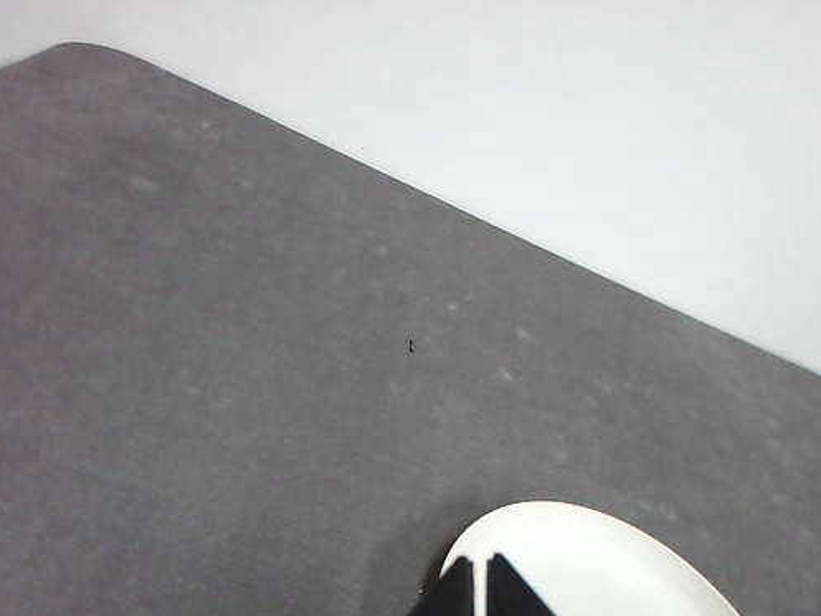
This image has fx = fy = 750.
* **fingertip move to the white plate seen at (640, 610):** right: 8.8cm, down: 18.9cm and forward: 24.9cm
